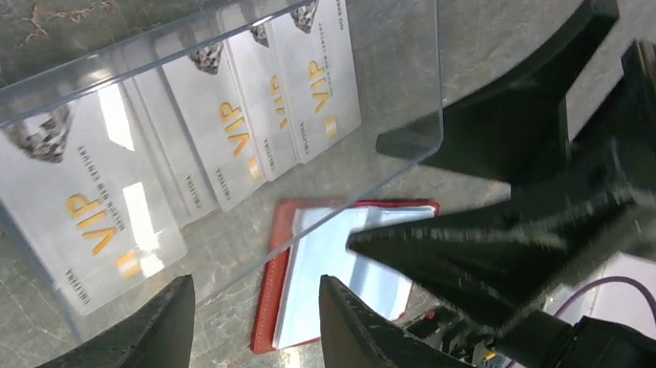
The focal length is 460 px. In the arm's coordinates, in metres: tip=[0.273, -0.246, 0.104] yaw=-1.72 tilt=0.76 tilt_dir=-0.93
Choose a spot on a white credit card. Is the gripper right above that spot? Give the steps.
White credit card: pixel (64, 168)
Going straight down, the gripper lands at: (151, 209)
Error right in the picture ≈ -0.036 m
Error up in the picture ≈ 0.026 m
Picture right, in the arm's axes = (cos(yaw), sin(yaw)) = (cos(-1.72), sin(-1.72)) = (-0.149, -0.989)
Picture up, in the arm's axes = (-sin(yaw), cos(yaw)) = (0.989, -0.149)
Move = error right * picture right + error up * picture up = -0.036 * (-0.149, -0.989) + 0.026 * (0.989, -0.149) = (0.031, 0.032) m
Goal = tip + move = (0.273, -0.246) + (0.031, 0.032) = (0.304, -0.214) m
Length of the move = sqrt(0.031^2 + 0.032^2) = 0.045 m
Lined up (within 0.02 m)? 0.045 >= 0.02, so no
